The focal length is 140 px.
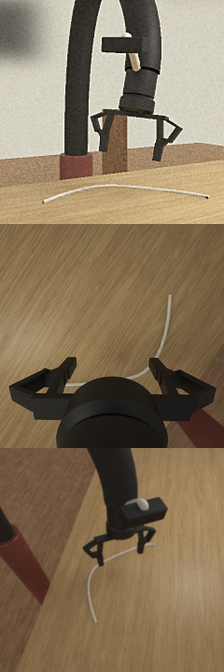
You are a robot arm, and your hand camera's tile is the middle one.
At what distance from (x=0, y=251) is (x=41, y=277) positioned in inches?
2.74

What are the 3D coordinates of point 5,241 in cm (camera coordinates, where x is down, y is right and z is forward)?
(-14.5, -16.4, 21.1)

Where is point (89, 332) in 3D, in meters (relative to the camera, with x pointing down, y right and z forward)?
(-0.006, -0.039, 0.233)

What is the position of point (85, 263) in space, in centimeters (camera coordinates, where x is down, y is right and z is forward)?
(-11.9, -4.2, 22.3)

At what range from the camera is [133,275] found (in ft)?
0.757

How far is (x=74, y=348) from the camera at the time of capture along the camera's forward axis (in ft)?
0.764

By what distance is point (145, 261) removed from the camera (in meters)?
0.230

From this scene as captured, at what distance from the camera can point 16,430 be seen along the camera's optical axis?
9.32 inches

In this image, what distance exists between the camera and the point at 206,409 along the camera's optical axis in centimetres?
101.5

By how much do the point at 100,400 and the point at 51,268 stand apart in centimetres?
22.7

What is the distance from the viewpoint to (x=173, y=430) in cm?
100.8

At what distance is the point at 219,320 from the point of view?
9.82 inches

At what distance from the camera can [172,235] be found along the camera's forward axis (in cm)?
23.0

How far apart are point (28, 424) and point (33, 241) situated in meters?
0.304

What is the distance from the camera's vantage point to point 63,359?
9.17 inches

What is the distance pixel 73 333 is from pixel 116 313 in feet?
0.267

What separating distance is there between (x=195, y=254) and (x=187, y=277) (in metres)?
0.041
